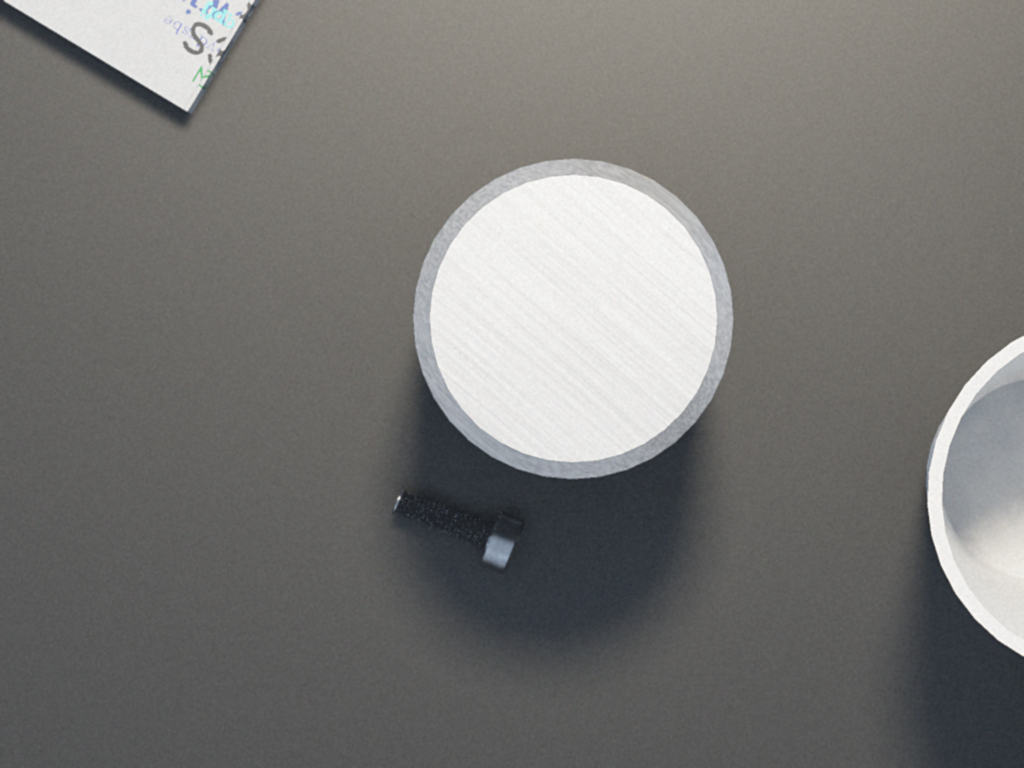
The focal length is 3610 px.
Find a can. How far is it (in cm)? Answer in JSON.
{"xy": [573, 318], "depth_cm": 83.2}
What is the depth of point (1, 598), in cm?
94.3
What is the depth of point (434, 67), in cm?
94.1
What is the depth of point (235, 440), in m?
0.942
